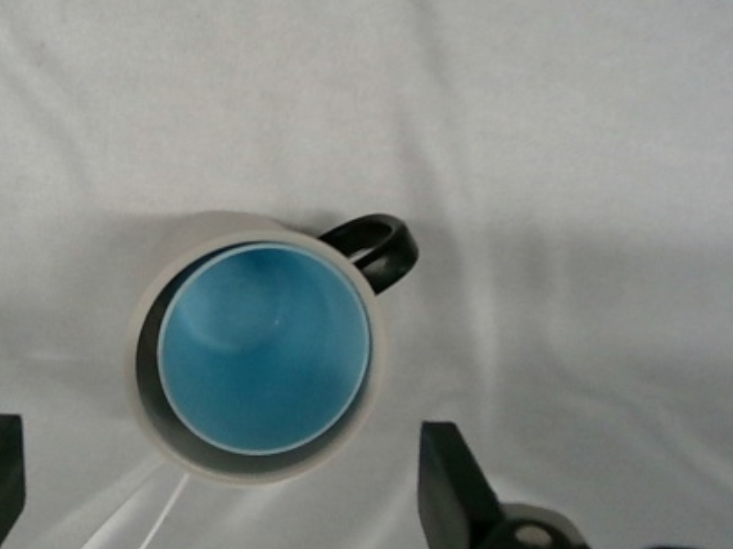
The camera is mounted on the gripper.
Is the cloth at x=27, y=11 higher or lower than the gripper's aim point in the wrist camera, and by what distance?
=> up by 5.0 in
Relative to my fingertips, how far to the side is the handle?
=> right by 2.2 in
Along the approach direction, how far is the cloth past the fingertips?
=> 5.8 in
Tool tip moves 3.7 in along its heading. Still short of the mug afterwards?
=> yep
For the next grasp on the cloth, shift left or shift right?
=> left
